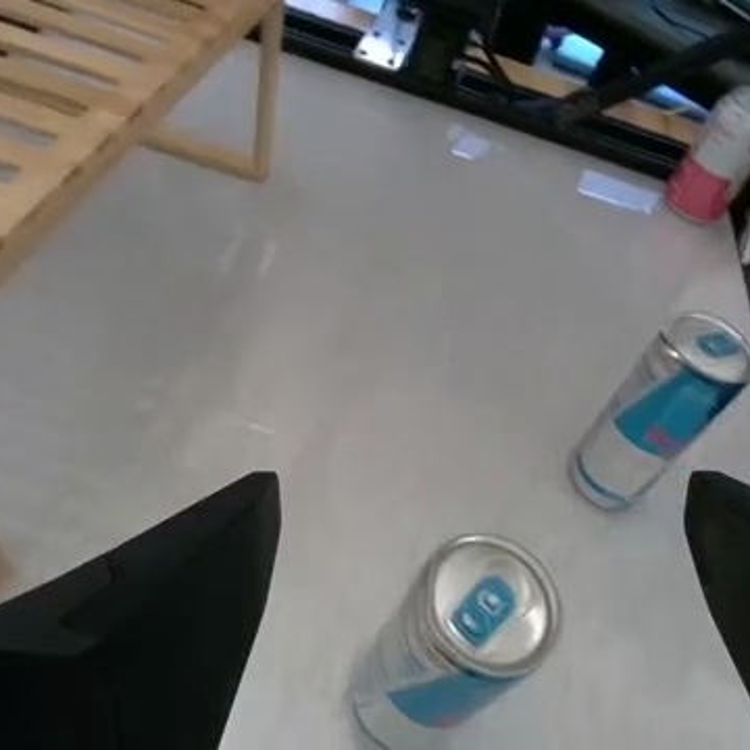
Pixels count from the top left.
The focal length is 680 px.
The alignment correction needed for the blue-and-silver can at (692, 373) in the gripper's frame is 13 cm to the right and 6 cm down.
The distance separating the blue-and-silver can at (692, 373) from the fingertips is 27 cm.
